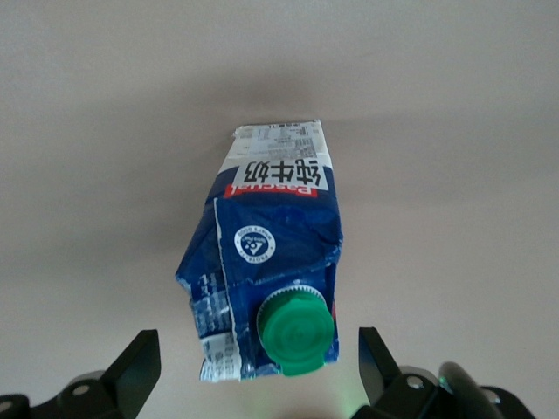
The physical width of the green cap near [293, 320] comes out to 3 centimeters.
